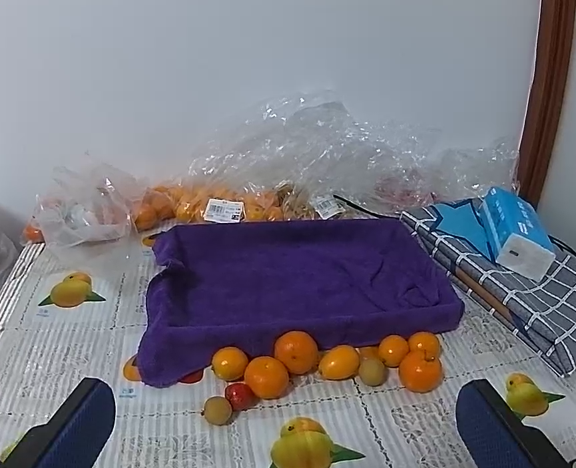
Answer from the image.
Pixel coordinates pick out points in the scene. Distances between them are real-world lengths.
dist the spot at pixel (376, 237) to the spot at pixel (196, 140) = 0.334 m
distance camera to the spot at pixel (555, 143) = 0.728 m
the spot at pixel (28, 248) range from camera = 0.542 m
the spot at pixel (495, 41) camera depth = 0.669 m
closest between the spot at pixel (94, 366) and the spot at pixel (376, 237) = The spot at pixel (94, 366)
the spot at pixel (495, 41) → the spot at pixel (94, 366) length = 0.852 m
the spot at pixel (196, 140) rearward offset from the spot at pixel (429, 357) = 0.295 m
